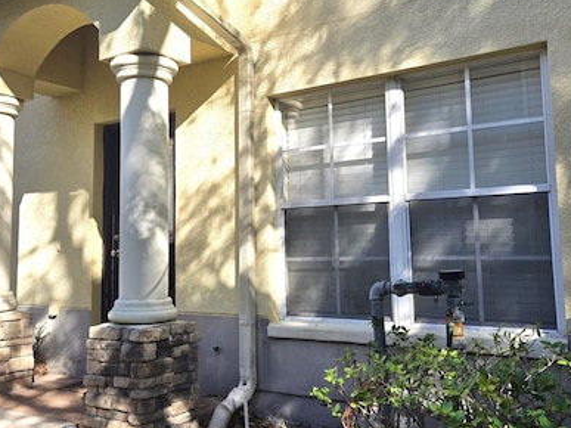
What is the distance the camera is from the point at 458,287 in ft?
11.8

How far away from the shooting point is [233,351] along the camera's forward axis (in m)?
5.32

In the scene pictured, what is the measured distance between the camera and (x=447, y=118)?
4573 millimetres

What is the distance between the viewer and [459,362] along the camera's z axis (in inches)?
108

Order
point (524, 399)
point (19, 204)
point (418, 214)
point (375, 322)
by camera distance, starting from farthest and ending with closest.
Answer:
point (19, 204), point (418, 214), point (375, 322), point (524, 399)

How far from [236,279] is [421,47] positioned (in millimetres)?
2484

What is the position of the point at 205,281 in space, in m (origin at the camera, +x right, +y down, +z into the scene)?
(-0.74, 0.62, 5.53)

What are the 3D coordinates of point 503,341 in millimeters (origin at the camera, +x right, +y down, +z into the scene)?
(1462, 853, 4095)

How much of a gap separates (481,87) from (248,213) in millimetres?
2135

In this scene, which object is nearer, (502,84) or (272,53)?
(502,84)

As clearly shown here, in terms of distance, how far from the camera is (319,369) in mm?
4865

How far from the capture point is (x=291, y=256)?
5.26m

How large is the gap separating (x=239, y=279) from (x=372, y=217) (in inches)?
50.5

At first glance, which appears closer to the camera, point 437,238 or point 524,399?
point 524,399

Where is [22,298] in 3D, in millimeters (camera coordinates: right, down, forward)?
(-3073, 990, 6961)

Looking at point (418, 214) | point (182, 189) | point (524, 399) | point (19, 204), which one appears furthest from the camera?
point (19, 204)

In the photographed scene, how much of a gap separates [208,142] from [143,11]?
1455mm

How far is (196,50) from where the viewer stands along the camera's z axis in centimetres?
538

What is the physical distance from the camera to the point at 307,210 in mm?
5189

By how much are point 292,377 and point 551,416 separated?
2.87 m

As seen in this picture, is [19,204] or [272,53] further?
[19,204]

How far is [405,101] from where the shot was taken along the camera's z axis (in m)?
4.76

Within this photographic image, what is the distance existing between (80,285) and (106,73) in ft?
7.63
